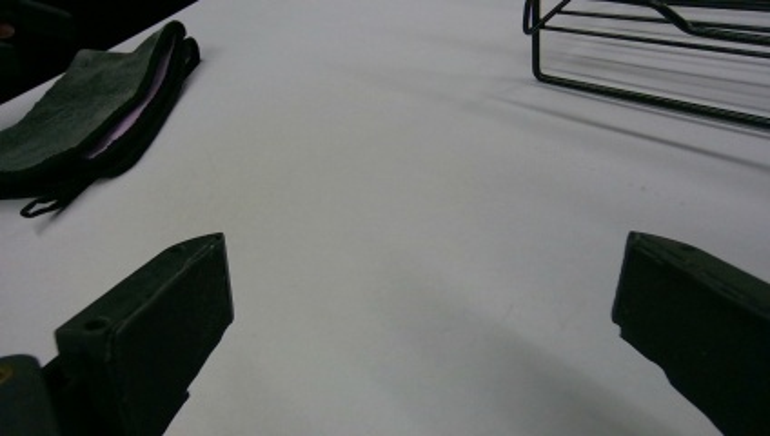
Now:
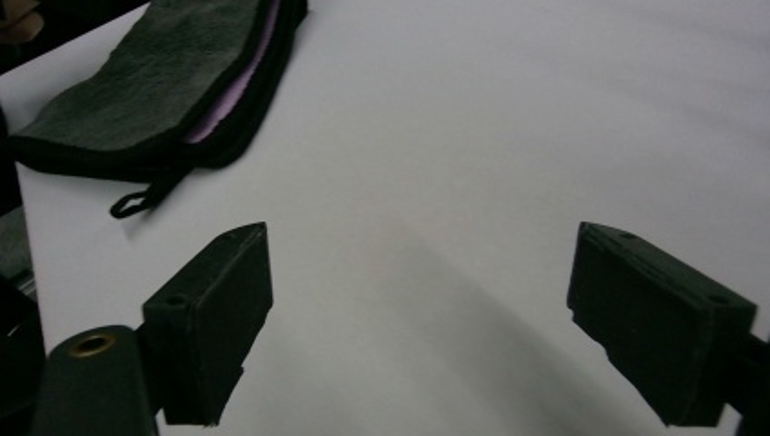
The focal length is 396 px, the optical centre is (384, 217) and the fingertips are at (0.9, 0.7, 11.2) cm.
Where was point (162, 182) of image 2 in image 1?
[69, 190]
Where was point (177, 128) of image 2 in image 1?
[76, 148]
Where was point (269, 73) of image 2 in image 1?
[161, 104]
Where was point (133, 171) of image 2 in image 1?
[46, 187]
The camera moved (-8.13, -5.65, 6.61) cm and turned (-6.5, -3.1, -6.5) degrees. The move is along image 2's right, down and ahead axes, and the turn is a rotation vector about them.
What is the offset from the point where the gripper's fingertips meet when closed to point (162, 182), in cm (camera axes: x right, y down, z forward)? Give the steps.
Match in image 1: (69, 190)
Lens distortion: small
Corrected for the turn = (69, 190) rotated by (6.5, 3.1, 6.5) degrees = (104, 113)
Shift in y = 113 - 182 = -69 px
Pixels from centre = 113 - 217 = -104 px
Depth = (focal length * move down - pixels from centre * move ahead) / shift = (396 * (-5.65) - (-104) * 6.61) / (-69) = (-2237.4 - (-687.44)) / (-69) = -1549.96 / (-69) = 22.5 cm
Right of the camera = (x - centre x) * depth / focal length = (162 - 384) * 22.5 / 396 = -12.6 cm
Down from the camera = (y - centre y) * depth / focal length = (182 - 217) * 22.5 / 396 = -2.0 cm
Offset = (right, down, depth) - fingertips = (-12.6, -2.0, 22.5) - (0.9, 0.7, 11.2) = (-13.5, -2.7, 11.3) cm
Between the fingers? no
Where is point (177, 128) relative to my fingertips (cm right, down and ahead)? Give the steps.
Match in image 1: (76, 148)
Lens distortion: small
Corrected for the turn = (76, 148) rotated by (6.5, 3.1, 6.5) degrees = (112, 71)
Shift in x = 112 - 177 = -65 px
Pixels from centre = 112 - 384 = -272 px
Depth = (focal length * move right - pixels from centre * move ahead) / shift = (396 * (-8.13) - (-272) * 6.61) / (-65) = (-3219.48 - (-1797.92)) / (-65) = -1421.56 / (-65) = 21.9 cm
Right of the camera = (x - centre x) * depth / focal length = (177 - 384) * 21.9 / 396 = -11.4 cm
Down from the camera = (y - centre y) * depth / focal length = (128 - 217) * 21.9 / 396 = -4.9 cm
Offset = (right, down, depth) - fingertips = (-11.4, -4.9, 21.9) - (0.9, 0.7, 11.2) = (-12.3, -5.6, 10.7) cm
Between the fingers? no
